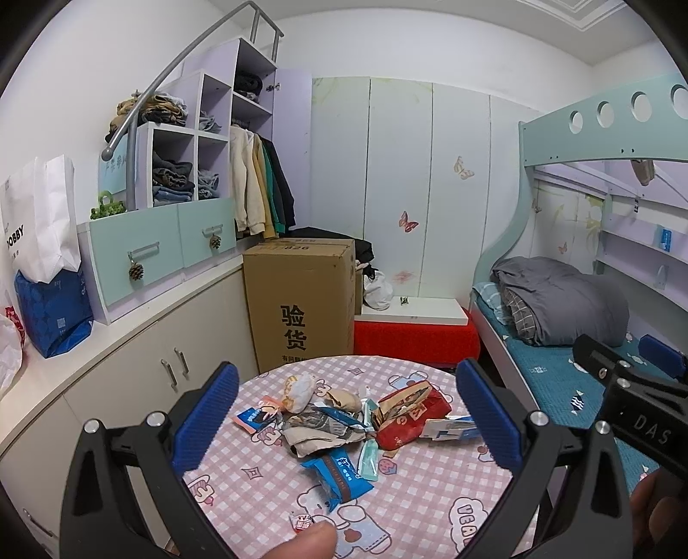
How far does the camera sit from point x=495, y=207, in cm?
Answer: Estimated at 147.7 centimeters.
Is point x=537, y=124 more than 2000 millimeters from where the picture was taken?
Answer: no
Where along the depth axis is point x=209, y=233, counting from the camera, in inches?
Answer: The camera is 37.9 inches from point x=209, y=233.
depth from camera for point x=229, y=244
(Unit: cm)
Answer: The camera is 111.5 centimeters from point x=229, y=244.
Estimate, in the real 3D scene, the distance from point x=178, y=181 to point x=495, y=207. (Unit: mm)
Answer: About 1740 millimeters.
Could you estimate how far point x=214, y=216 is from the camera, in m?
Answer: That's 0.980 meters.
